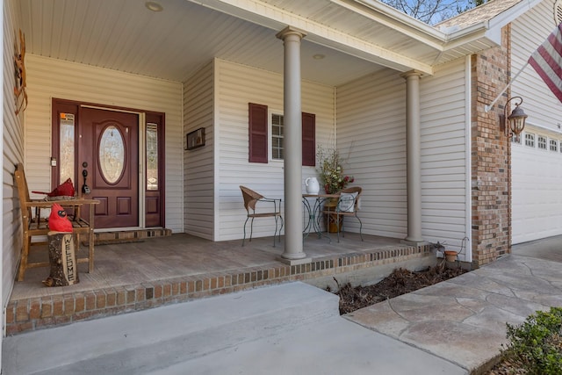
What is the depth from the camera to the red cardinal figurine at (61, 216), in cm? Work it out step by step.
Edge pixels: (57, 203), (57, 232)
True span across the view ≈ 21.7 cm
Apparent span = 232 - 203 = 29 px
Focal length ≈ 340 px
Distance from the camera = focal length * true span / apparent span = 340 * 21.7 / 29 = 254.4 cm
